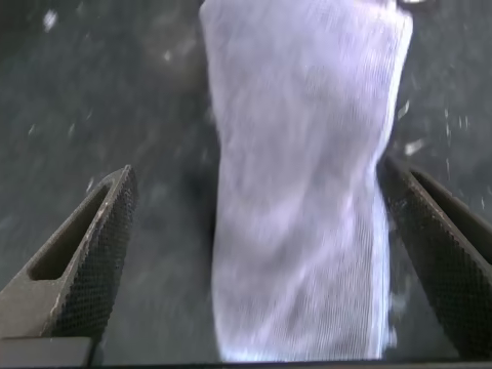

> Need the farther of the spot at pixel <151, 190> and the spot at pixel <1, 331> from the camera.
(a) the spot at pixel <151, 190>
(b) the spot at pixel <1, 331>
(a)
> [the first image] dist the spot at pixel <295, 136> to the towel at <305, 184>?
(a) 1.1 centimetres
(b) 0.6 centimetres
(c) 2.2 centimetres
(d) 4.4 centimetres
(c)
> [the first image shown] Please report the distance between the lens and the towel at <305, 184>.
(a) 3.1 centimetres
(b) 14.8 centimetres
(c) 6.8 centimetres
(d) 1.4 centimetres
(b)
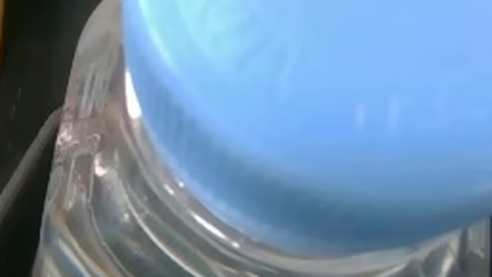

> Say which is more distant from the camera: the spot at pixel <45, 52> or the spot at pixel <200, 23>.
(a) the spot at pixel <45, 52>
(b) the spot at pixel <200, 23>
(a)
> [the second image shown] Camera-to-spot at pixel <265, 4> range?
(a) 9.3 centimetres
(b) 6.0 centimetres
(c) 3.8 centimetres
(b)
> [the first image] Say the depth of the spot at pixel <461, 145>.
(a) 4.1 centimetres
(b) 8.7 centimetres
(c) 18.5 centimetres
(c)
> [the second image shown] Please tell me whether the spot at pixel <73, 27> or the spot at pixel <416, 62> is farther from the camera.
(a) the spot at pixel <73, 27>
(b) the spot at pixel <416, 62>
(a)
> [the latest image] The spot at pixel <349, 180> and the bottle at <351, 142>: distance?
0.4 centimetres
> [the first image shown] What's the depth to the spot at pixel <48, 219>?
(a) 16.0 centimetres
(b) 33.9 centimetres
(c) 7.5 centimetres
(a)
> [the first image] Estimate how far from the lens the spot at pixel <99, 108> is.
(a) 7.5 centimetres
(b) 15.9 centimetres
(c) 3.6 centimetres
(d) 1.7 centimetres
(b)
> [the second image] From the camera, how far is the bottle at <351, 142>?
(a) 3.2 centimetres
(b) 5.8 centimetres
(b)
